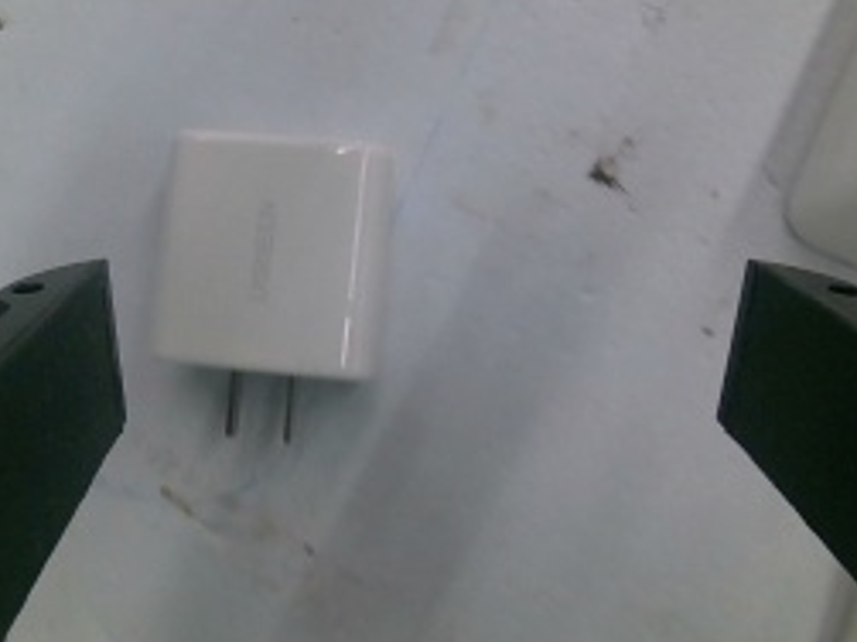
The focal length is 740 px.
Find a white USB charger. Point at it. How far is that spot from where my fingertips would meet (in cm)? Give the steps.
Where the fingertips would meet: pixel (418, 339), depth ≈ 11.4 cm
White USB charger: pixel (278, 206), depth ≈ 15.0 cm
Ahead = object depth - fingertip depth = 15.0 - 11.4 = 3.6 cm
Right of the fingertips ≈ -2.5 cm
Down from the fingertips ≈ -2.4 cm
Straight-line distance = sqrt(ahead^2 + right^2 + down^2) = sqrt(3.6^2 + (-2.5)^2 + (-2.4)^2) = 5.0 cm
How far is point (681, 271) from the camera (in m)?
0.168
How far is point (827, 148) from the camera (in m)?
0.158
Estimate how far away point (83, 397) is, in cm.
9.7
